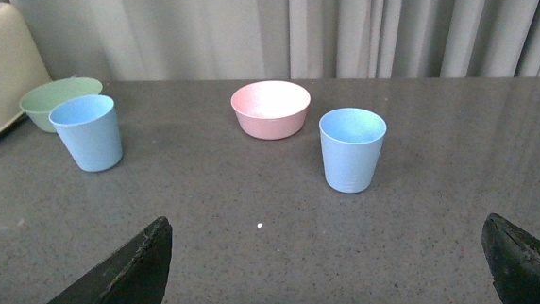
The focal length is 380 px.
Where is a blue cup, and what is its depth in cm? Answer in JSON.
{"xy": [352, 132], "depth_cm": 47.4}
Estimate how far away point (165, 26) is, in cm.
71.1
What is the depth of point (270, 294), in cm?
34.3
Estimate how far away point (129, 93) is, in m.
0.697
